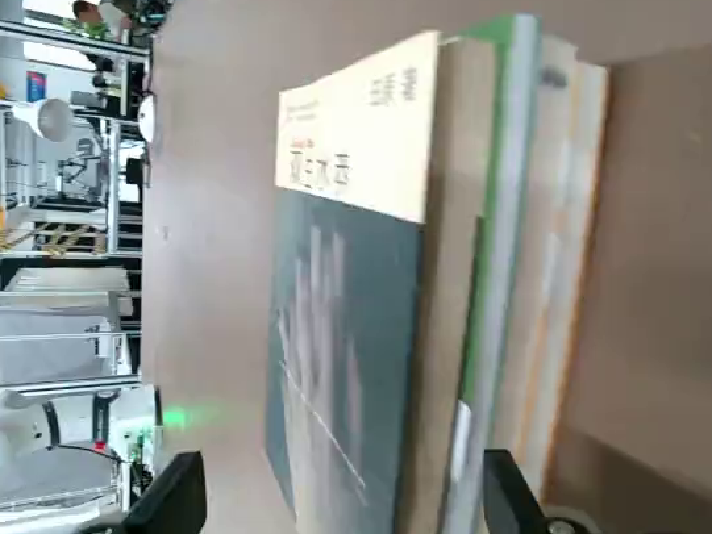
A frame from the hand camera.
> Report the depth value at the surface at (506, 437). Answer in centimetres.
16.3
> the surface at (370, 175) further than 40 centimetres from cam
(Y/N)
N.
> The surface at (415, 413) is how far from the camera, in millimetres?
154
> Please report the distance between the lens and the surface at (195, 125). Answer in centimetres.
90.8
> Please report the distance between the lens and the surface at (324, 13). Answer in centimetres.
38.0
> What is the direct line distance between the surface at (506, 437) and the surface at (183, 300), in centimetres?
90.9
